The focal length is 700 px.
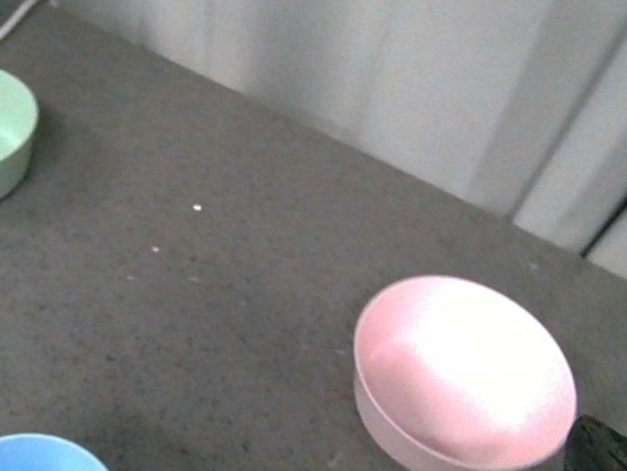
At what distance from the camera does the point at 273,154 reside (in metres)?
0.55

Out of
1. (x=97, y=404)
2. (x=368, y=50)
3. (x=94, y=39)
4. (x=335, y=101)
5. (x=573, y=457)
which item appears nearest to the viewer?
(x=573, y=457)

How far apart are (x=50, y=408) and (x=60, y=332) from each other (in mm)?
52

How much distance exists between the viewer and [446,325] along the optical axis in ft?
1.41

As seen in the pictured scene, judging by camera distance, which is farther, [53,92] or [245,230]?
[53,92]

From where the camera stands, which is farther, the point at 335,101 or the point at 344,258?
the point at 335,101

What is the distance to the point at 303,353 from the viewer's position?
0.42 meters

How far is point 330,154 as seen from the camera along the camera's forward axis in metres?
0.56

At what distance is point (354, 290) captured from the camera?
465mm

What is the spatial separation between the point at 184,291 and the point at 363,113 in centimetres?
21.5

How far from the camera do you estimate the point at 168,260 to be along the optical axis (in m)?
0.45

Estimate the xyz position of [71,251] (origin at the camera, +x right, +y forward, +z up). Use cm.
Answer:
(-15.7, 44.0, -1.0)

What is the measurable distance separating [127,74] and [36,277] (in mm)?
233

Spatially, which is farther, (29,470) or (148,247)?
(148,247)

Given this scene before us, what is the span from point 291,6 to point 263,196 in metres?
0.14

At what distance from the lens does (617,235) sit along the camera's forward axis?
0.51 meters

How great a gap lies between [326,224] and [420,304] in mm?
108

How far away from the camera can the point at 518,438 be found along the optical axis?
1.268 feet

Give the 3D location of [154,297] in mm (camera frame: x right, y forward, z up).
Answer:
(-99, 427, -38)

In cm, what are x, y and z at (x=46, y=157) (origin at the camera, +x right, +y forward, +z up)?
(-19.5, 49.7, 5.7)

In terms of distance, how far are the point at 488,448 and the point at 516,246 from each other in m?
0.18

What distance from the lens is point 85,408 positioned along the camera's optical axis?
14.32 inches

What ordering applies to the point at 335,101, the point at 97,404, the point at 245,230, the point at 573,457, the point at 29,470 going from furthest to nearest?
the point at 335,101
the point at 245,230
the point at 97,404
the point at 29,470
the point at 573,457
